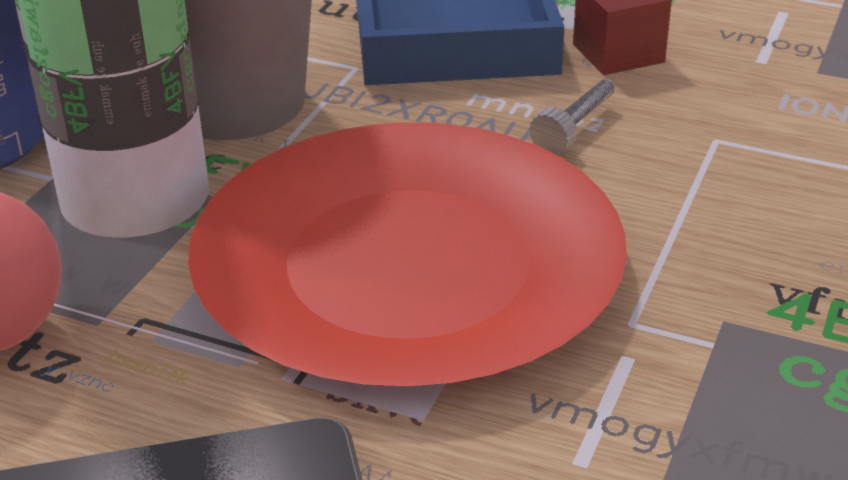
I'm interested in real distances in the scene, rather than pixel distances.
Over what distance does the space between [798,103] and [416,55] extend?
171mm

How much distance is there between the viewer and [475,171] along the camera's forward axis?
1.755 feet

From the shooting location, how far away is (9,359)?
1.517 feet

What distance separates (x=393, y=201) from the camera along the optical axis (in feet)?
1.735

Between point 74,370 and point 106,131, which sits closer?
point 74,370

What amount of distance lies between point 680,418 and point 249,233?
174 millimetres

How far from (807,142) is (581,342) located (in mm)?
167

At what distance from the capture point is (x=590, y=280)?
47.3cm

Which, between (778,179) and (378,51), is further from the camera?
(378,51)

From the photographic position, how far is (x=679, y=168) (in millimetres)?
552

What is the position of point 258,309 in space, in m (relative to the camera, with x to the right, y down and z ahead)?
(-0.058, 0.024, 0.464)

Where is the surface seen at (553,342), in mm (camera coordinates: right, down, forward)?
(43, 34, 444)

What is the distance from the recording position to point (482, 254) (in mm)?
500

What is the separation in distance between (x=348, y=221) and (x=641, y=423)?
0.483ft

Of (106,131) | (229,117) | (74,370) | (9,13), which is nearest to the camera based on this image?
(74,370)

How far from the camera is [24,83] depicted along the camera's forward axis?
0.546 m

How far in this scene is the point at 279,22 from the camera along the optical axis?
54.5cm

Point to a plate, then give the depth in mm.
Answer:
(407, 254), 501 mm
